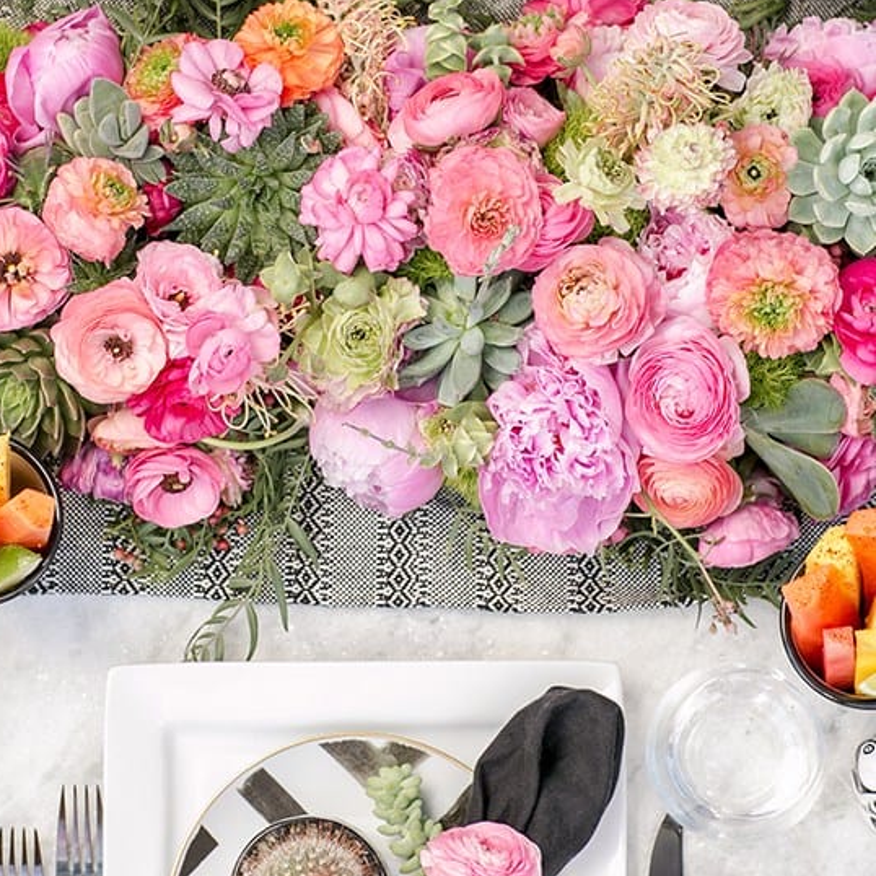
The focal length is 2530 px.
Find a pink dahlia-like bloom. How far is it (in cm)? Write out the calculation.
Location: (557, 456)
Edges: (556, 554), (559, 355)
Size in pixels = sqrt((559 - 556)**2 + (554 - 355)**2) = 199 px
Real size ~ 9.2 cm
Depth = focal length * real size / size in pixels = 2530 * 9.2 / 199 = 117.0 cm
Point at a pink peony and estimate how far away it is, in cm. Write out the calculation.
Location: (375, 453)
Edges: (315, 407), (432, 497)
Size in pixels = sqrt((432 - 315)**2 + (497 - 407)**2) = 148 px
Real size ~ 7.0 cm
Depth = focal length * real size / size in pixels = 2530 * 7.0 / 148 = 119.7 cm
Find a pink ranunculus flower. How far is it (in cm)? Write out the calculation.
Location: (686, 393)
Edges: (681, 316), (691, 461)
Size in pixels = sqrt((691 - 681)**2 + (461 - 316)**2) = 145 px
Real size ~ 6.6 cm
Depth = focal length * real size / size in pixels = 2530 * 6.6 / 145 = 115.2 cm
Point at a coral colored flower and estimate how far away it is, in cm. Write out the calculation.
Location: (772, 292)
Edges: (713, 262), (832, 321)
Size in pixels = sqrt((832 - 713)**2 + (321 - 262)**2) = 133 px
Real size ~ 6.1 cm
Depth = focal length * real size / size in pixels = 2530 * 6.1 / 133 = 116.0 cm
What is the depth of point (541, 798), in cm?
123.7
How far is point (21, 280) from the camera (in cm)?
117.6
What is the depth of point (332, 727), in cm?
129.2
